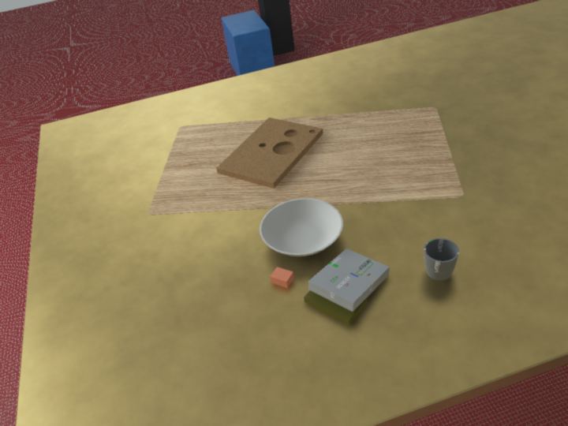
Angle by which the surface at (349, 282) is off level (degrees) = 10
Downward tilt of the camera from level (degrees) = 40
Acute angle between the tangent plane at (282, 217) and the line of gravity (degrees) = 49
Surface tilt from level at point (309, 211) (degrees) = 41
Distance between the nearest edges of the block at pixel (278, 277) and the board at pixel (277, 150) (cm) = 22.6
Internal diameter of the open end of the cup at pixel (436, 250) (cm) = 4.7
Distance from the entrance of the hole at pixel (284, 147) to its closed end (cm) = 0.9
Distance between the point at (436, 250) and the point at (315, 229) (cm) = 21.2
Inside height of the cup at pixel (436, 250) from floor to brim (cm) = 3.9
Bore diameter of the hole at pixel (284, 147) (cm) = 5.0
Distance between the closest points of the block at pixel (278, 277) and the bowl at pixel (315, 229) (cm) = 2.4
